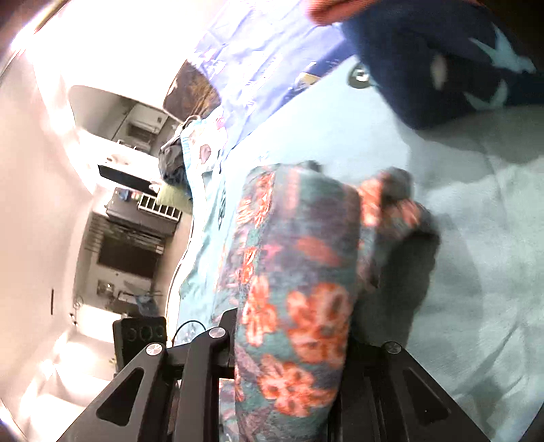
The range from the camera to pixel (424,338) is 8.5 cm.
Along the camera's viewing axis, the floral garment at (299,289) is 6.3 cm out.
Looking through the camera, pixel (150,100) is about 135.1 cm away.
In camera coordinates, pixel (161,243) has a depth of 440.6 cm.
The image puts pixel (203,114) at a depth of 108.6 cm.
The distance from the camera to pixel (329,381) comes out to 5.7 cm.
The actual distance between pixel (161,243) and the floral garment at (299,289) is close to 506.3 cm.
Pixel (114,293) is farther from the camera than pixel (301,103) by 341.6 cm.
